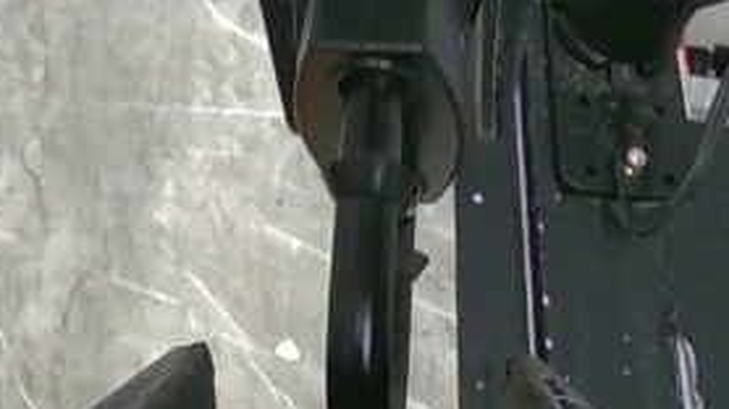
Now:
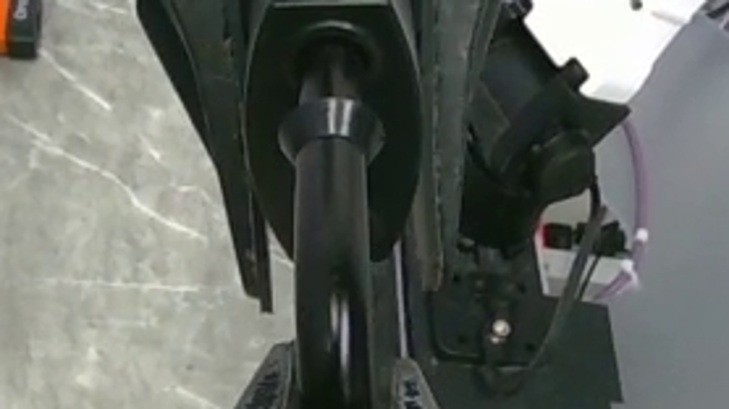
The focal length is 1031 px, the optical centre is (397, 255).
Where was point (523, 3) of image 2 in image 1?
out of view
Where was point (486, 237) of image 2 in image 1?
[620, 52]
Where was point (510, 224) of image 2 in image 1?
[649, 36]
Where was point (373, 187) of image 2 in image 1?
moved
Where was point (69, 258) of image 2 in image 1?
[142, 80]
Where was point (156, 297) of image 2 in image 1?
[239, 123]
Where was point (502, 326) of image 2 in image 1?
[637, 155]
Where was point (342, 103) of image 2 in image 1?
moved
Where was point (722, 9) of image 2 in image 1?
out of view
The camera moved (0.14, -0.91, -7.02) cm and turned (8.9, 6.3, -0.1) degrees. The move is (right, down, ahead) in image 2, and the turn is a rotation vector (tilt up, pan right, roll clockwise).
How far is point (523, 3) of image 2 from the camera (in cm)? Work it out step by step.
Match in image 1: out of view, so can't triangulate
Estimated depth ~ 49.8 cm
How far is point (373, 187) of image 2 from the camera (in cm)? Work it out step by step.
Match in image 1: it moved, so can't triangulate
Estimated depth ~ 14.4 cm
